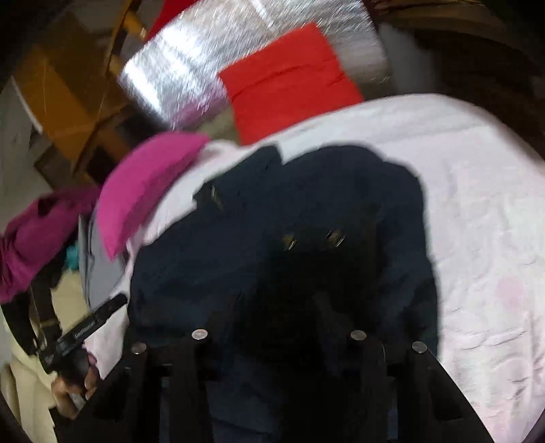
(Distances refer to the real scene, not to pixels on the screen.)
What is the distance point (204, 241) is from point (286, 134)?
1.011 feet

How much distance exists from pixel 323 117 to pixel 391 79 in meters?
0.420

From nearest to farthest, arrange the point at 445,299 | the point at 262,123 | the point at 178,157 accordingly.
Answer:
the point at 445,299 < the point at 178,157 < the point at 262,123

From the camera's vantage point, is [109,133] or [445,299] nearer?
[445,299]

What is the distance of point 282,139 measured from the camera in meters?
0.424

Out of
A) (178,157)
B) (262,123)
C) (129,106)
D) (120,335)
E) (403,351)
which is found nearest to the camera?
(403,351)

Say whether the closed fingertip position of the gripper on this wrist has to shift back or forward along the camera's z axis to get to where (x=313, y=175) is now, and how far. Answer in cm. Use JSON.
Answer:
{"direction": "forward", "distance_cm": 11.3}

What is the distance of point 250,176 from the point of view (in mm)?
307

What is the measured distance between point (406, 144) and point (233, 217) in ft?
0.901

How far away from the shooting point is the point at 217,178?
1.086 feet

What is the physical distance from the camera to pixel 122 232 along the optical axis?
0.424 m

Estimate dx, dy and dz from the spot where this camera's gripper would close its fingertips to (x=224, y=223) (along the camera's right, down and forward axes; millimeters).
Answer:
(-70, -57, 152)

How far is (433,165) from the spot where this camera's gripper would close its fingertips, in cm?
24.4

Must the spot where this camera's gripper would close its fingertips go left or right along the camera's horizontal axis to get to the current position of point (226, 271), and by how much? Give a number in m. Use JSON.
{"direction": "left", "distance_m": 0.055}

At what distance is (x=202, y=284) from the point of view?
0.235 metres

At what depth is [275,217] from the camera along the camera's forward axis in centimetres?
23.5

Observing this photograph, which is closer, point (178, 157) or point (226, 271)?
point (226, 271)

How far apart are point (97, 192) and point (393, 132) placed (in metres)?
1.126

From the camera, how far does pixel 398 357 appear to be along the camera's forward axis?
0.206 ft

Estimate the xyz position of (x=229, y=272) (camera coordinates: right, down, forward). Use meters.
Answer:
(-0.049, 0.037, 0.221)

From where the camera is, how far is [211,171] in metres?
0.461

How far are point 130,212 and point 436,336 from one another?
0.575 meters

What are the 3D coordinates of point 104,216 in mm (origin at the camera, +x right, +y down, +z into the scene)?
(-433, -57, 400)

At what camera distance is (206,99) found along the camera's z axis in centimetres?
68.1

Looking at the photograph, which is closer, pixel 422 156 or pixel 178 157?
pixel 422 156

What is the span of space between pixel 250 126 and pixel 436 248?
0.545 metres

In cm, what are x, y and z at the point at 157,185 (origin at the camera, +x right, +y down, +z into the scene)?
(-28.3, -12.8, 43.4)
